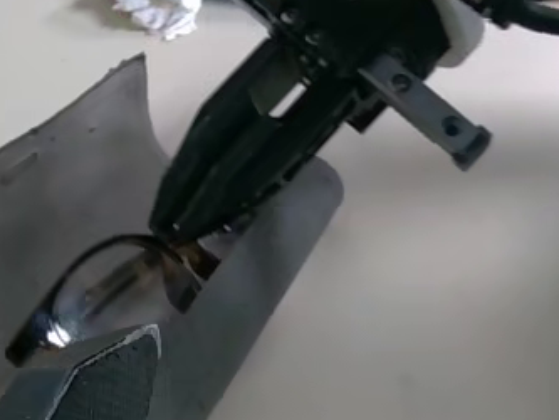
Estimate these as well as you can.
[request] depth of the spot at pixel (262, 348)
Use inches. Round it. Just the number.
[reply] 9
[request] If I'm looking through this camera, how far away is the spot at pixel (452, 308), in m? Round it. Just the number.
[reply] 0.25
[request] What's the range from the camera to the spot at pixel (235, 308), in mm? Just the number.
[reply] 223
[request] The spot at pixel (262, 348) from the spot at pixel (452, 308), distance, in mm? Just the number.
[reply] 76
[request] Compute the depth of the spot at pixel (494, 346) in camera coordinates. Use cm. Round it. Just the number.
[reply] 23
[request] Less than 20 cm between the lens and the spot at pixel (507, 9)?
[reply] Yes.
